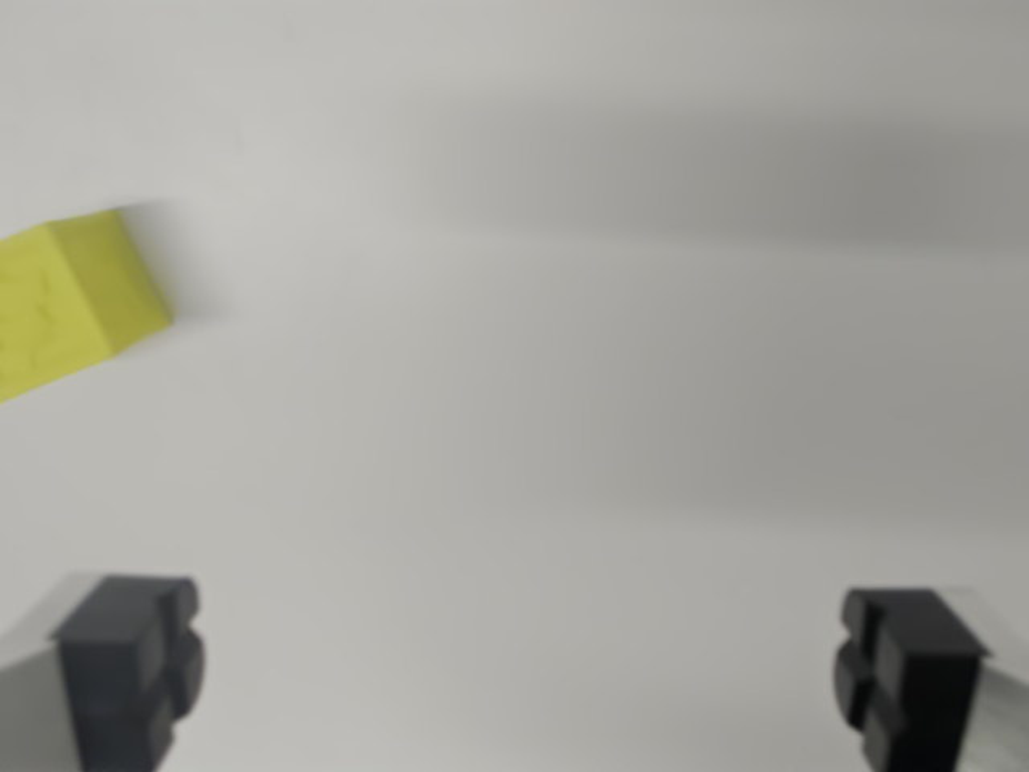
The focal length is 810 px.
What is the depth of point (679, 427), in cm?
36.2
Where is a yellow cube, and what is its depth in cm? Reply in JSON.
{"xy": [81, 298], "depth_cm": 30.0}
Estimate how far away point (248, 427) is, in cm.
36.6
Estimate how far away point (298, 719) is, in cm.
41.0
